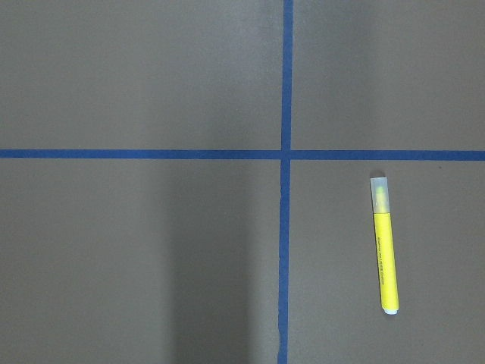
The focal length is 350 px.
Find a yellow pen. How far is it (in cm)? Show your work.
Location: (389, 299)
Opposite edges: (378, 177), (391, 314)
Size in the image = sqrt((391 - 378)^2 + (314 - 177)^2) = 138 px
Real size: about 13.3 cm
Distance from the camera = focal length * real size / size in the image = 350 * 13.3 / 138 = 33.7 cm
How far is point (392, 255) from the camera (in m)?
0.344
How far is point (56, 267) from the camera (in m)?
0.394
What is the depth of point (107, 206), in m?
0.389
